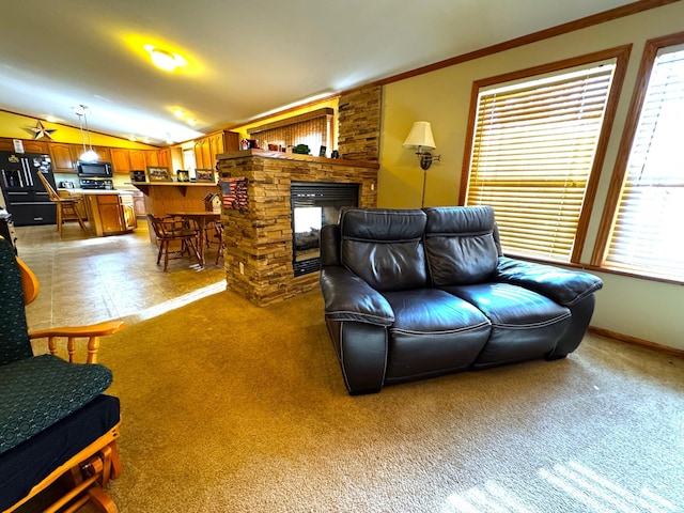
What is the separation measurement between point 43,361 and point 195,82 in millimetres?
4066

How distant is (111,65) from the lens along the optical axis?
3725mm

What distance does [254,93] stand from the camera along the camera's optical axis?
3920mm

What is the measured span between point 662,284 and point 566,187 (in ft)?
3.14

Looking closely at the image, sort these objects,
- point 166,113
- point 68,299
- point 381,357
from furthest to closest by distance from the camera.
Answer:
point 166,113, point 68,299, point 381,357

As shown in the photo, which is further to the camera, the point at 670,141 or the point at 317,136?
the point at 317,136

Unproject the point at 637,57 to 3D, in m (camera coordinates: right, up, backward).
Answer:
(2.05, 1.38, -1.91)

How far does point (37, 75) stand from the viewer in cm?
444

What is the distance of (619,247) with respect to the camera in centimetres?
219

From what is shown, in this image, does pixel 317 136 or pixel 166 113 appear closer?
pixel 317 136

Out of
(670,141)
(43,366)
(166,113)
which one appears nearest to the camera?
(43,366)

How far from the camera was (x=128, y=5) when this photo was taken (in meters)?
2.45

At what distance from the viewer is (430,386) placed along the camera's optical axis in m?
1.67

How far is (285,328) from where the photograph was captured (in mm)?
2299

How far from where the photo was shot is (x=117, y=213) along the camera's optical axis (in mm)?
6195

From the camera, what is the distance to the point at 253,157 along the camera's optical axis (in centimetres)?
239

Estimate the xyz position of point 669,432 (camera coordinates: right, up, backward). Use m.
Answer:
(1.63, -0.88, -1.38)

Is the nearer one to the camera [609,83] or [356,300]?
[356,300]

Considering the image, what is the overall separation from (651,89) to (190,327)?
3.84m

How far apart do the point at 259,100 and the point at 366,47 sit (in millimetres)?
2127

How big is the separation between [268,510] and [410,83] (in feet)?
12.2

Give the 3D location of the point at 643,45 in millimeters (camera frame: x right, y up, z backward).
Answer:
(2057, 1438, -1882)

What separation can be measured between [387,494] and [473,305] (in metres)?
1.10
